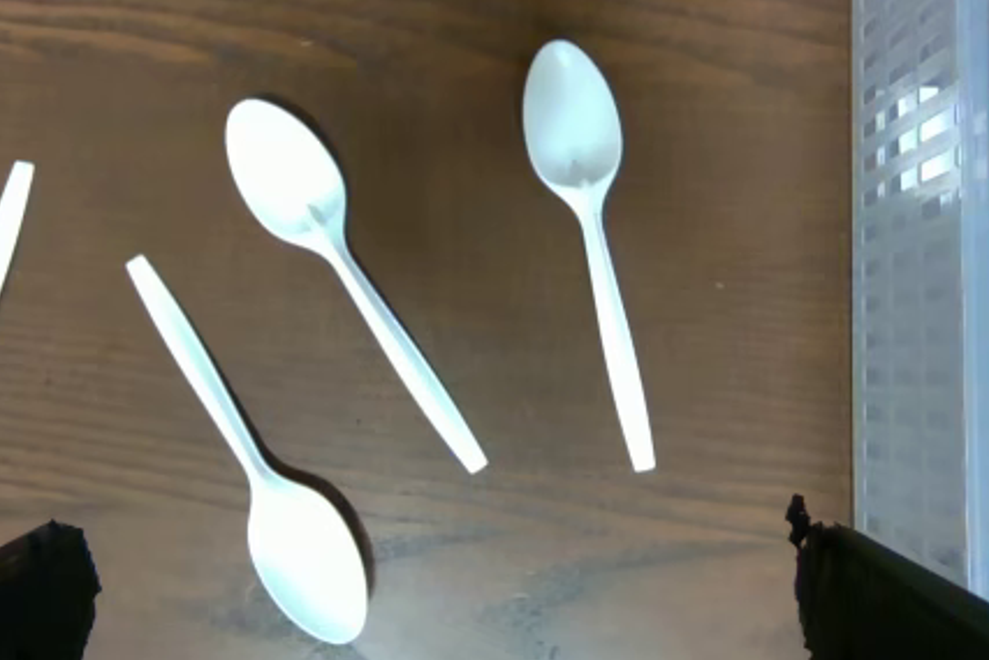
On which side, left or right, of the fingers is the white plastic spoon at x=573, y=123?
Right.
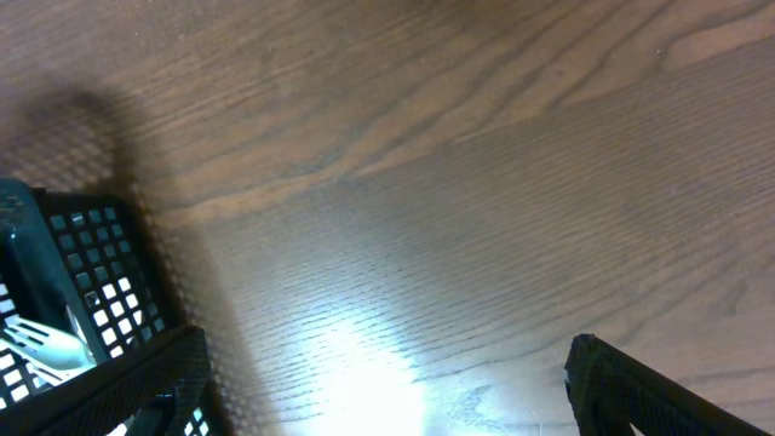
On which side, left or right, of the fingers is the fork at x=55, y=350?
Left.
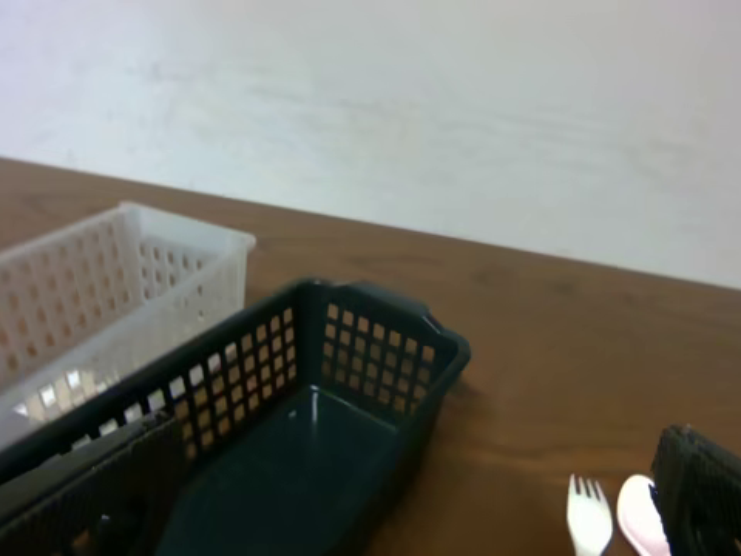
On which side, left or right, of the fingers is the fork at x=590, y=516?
Right.
